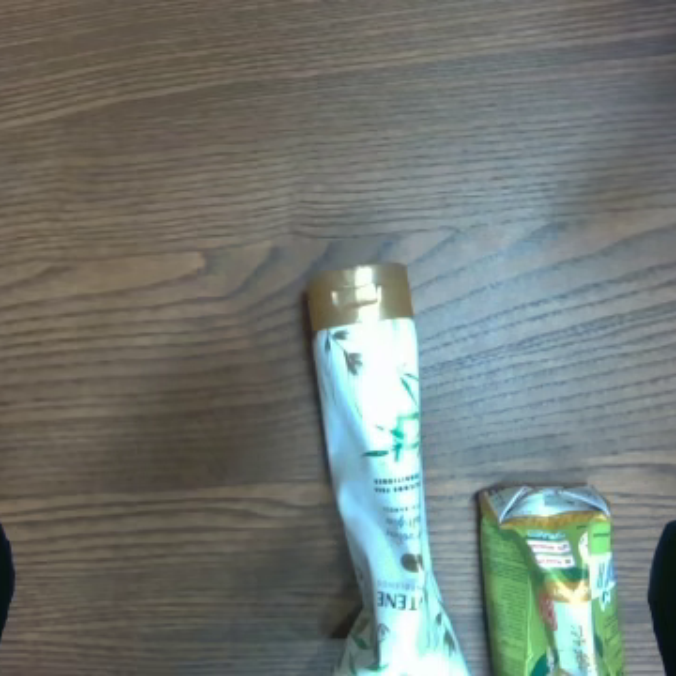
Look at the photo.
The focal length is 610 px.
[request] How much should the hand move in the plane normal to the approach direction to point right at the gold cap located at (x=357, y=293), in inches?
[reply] right by 0.7 inches, down by 1.1 inches
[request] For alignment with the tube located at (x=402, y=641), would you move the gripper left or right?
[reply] right
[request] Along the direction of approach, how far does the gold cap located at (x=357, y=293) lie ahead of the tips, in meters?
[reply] 0.179 meters
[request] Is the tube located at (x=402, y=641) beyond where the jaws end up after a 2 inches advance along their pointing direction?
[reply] yes
